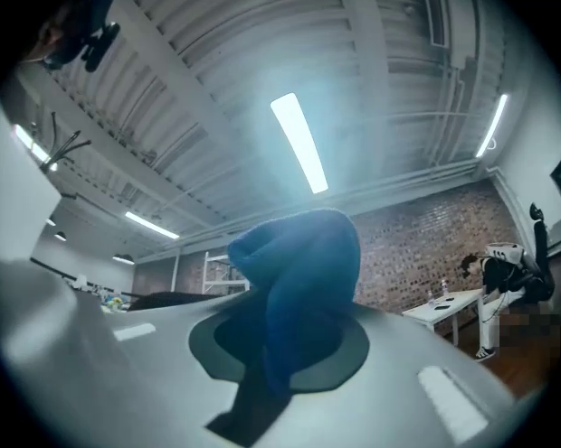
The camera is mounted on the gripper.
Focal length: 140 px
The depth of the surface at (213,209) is 9.3 ft.
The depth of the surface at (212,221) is 9.4 ft.
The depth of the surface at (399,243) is 5.4 ft.
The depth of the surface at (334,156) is 5.9 ft.
